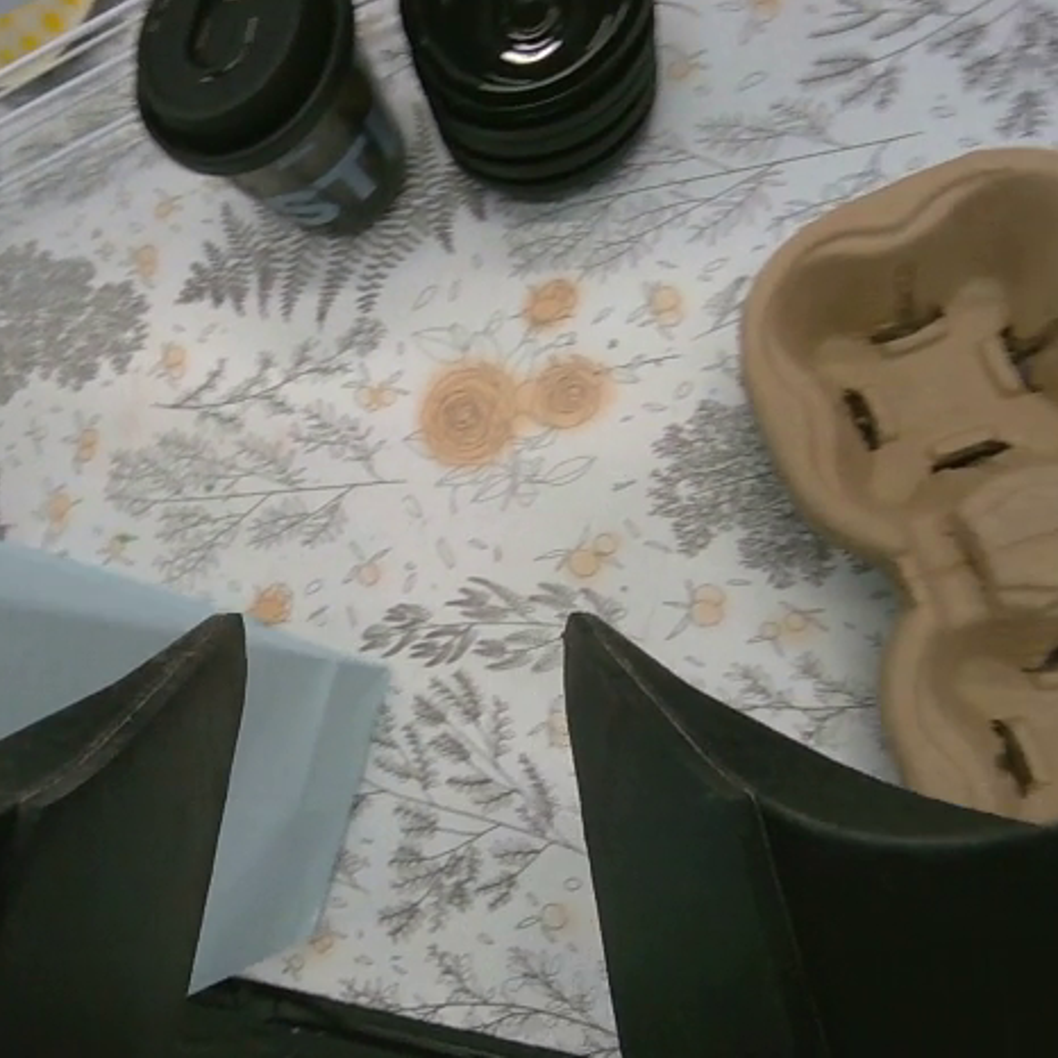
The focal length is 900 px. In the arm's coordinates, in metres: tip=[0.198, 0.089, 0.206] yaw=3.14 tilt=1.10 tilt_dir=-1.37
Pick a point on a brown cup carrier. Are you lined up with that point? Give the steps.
Brown cup carrier: pixel (941, 332)
Going straight down, the gripper lands at: (609, 666)
Offset right in the picture ≈ 0.114 m
Offset up in the picture ≈ 0.102 m
Picture right, in the arm's axes = (cos(yaw), sin(yaw)) = (cos(3.14), sin(3.14)) = (-1.000, 0.002)
Picture up, in the arm's axes = (-sin(yaw), cos(yaw)) = (-0.002, -1.000)
Move = offset right × picture right + offset up × picture up = 0.114 × (-1.000, 0.002) + 0.102 × (-0.002, -1.000) = (-0.114, -0.102) m
New position = tip + move = (0.198, 0.089) + (-0.114, -0.102) = (0.084, -0.013) m
Distance to move = √((-0.114)² + (-0.102)²) = 0.153 m
Lined up (within 0.02 m)? 0.153 ≥ 0.02, so no
